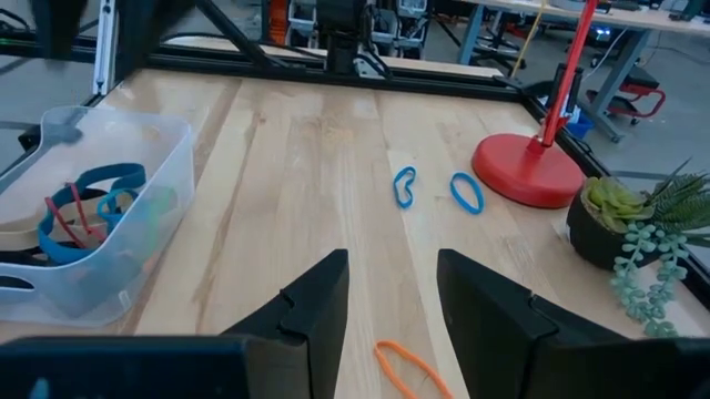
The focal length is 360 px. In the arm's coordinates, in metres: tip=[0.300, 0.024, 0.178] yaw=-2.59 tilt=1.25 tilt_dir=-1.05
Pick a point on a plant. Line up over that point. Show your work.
Plant: pixel (617, 206)
Where the gripper would land: below the picture
Gap right in the picture: about 0.260 m
Gap up in the picture: about 0.198 m
Picture right, in the arm's axes = (cos(yaw), sin(yaw)) = (cos(-2.59), sin(-2.59)) = (-0.852, -0.524)
Picture up, in the arm's axes = (-sin(yaw), cos(yaw)) = (0.524, -0.852)
Move = gap right * picture right + gap up * picture up = 0.260 * (-0.852, -0.524) + 0.198 * (0.524, -0.852) = (-0.118, -0.305) m
New position = tip + move = (0.300, 0.024) + (-0.118, -0.305) = (0.182, -0.281) m
Length of the move = sqrt((-0.118)^2 + (-0.305)^2) = 0.327 m
Lined up already (within 0.02 m)? 0.327 >= 0.02, so no
